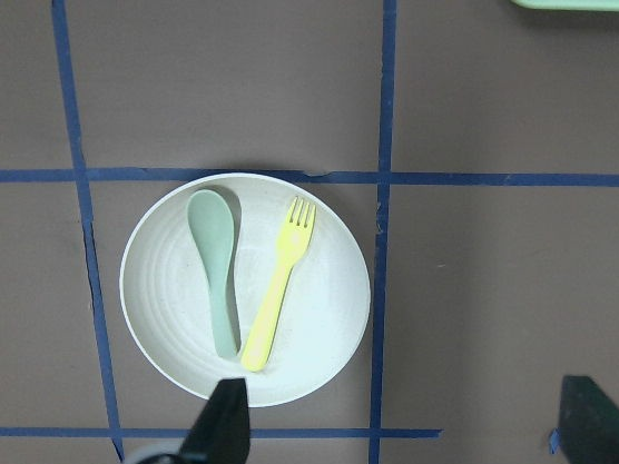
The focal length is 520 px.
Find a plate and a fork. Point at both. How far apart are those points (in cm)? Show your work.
Plate: at (161, 280), depth ≈ 44.0 cm
Fork: at (295, 233), depth ≈ 42.1 cm
Gap across the image ≈ 12.2 cm
Depth gap = 44.0 - 42.1 = 1.9 cm
Straight-line distance = sqrt(gap across the image^2 + depth gap^2) = sqrt(12.2^2 + 1.9^2) = 12.3 cm
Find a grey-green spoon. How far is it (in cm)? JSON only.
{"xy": [212, 221], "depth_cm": 41.9}
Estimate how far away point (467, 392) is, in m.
0.476
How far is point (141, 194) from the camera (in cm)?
41.7
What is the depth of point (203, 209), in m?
0.417
